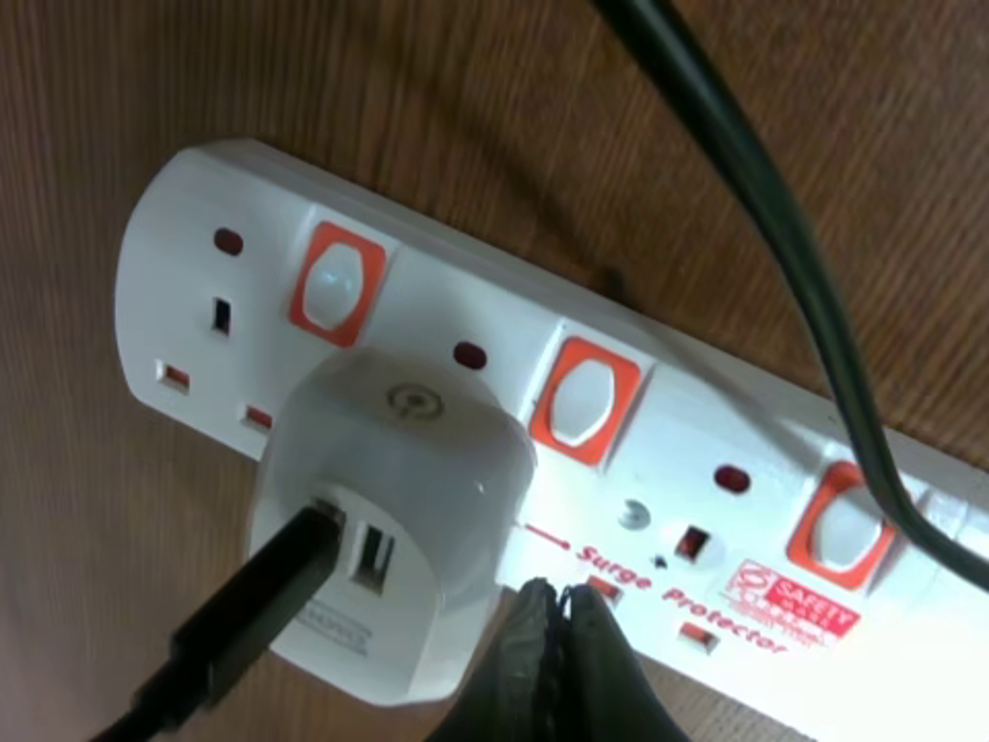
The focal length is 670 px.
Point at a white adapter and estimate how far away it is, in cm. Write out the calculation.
Position in the image: (400, 446)
Opposite edges: (255, 493), (498, 560)
Span in the image = √((498 − 255)² + (560 − 493)²) = 252 px
Physical span ≈ 4.3 cm
Distance = focal length × physical span / span in the image = 670 × 4.3 / 252 = 11.4 cm
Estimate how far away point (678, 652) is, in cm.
14.6
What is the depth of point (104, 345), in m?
0.194
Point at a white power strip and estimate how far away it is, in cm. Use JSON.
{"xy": [771, 594], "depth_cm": 13.1}
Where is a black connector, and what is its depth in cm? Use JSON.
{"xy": [235, 625], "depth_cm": 9.0}
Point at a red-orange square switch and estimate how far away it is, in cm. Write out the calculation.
Position in the image: (340, 275)
Opposite edges: (320, 337), (354, 235)
Span in the image = √((354 − 320)² + (337 − 235)²) = 108 px
Physical span ≈ 2.2 cm
Distance = focal length × physical span / span in the image = 670 × 2.2 / 108 = 13.6 cm
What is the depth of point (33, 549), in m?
0.254
